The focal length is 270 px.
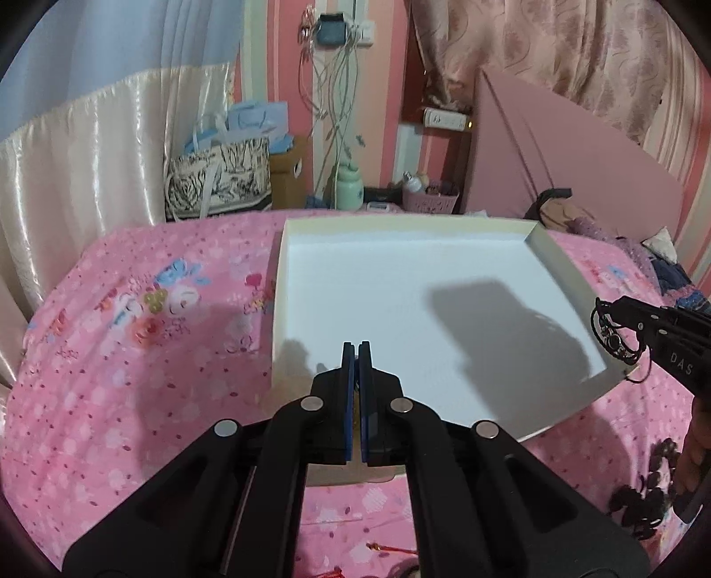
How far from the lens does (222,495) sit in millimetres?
44

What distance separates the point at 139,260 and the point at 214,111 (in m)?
0.734

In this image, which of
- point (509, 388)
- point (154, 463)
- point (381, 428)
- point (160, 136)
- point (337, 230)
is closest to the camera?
point (381, 428)

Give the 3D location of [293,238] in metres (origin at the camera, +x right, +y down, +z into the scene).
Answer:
(-0.063, -0.047, 0.276)

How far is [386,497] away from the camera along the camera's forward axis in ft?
0.423

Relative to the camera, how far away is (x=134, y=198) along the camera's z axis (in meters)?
0.335

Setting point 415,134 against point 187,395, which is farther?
point 415,134

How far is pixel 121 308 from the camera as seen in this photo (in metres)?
0.195

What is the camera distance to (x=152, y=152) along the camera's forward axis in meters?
0.322

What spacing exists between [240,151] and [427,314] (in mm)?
485

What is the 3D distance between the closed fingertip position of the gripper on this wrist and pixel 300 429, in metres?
0.067

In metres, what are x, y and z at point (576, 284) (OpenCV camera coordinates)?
(0.262, 0.001, 0.247)

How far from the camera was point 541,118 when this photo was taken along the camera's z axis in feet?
2.161

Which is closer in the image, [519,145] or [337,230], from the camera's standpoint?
[337,230]

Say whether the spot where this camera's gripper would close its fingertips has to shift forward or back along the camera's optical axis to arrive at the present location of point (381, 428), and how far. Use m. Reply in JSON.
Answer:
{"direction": "back", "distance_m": 0.059}

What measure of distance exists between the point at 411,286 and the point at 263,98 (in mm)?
835

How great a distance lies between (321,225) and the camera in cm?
27.4

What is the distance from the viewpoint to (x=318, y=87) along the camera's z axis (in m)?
0.703

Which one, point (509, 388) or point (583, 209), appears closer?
point (509, 388)

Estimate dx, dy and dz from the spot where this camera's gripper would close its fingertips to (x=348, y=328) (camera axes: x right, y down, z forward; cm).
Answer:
(-0.5, 0.1, 8.7)

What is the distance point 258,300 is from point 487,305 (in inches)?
8.38

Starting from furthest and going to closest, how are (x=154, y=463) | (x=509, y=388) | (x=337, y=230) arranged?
1. (x=337, y=230)
2. (x=509, y=388)
3. (x=154, y=463)

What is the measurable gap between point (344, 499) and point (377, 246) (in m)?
0.235

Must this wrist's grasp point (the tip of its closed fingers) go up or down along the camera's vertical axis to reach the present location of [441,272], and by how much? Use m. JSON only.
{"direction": "up", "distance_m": 0.046}

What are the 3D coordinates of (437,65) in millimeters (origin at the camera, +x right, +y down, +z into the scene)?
(250, -664, 612)

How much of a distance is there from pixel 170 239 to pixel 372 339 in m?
0.274

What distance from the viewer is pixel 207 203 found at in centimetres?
47.5
